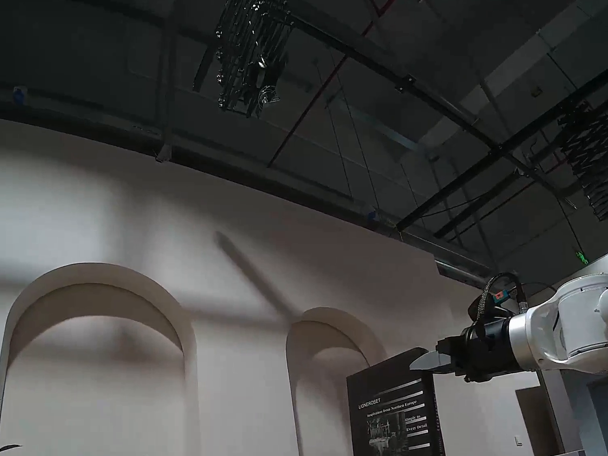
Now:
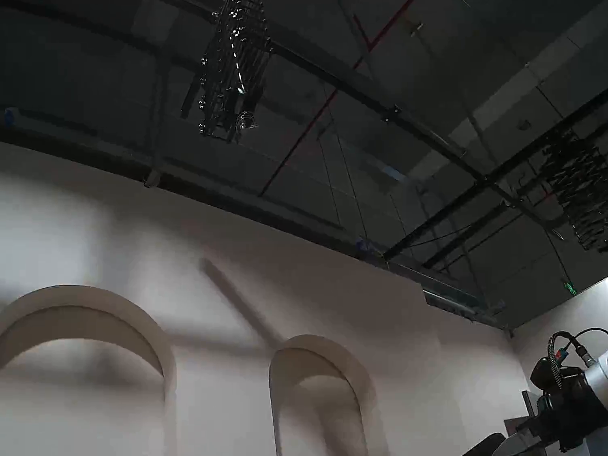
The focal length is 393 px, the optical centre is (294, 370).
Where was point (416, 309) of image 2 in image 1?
[428, 280]
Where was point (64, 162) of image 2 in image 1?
[75, 139]
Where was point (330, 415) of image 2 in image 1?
[345, 386]
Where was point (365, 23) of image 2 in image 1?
out of view
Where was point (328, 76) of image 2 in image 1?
[341, 46]
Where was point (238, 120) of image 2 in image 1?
[260, 95]
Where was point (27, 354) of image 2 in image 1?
[49, 332]
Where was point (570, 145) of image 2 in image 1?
[584, 116]
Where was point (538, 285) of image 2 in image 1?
[550, 255]
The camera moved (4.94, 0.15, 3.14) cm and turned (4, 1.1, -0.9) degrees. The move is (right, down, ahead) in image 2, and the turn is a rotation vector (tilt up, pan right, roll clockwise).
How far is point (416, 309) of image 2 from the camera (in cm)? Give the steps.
Match in image 1: (428, 280)
Lens distortion: small
Without the rotation = (428, 280) rotated by (-4, -1.1, 0.9) degrees = (419, 311)
Shift in x = 419 - 416 = 3 px, too small to triangulate
Depth ≈ 316.4 cm
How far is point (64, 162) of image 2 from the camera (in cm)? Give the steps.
Match in image 1: (75, 139)
Lens distortion: too large to triangulate
Depth ≈ 192.6 cm
